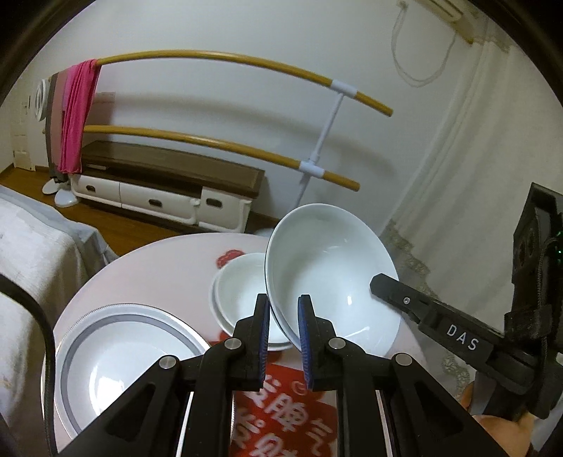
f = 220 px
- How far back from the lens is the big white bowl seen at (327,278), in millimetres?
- 181 mm
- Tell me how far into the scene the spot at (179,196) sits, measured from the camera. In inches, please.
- 42.0 in
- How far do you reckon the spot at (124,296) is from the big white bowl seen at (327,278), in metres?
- 0.317 m
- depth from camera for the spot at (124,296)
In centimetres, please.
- 27.5 cm
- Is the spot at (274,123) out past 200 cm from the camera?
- No
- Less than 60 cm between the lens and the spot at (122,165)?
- No
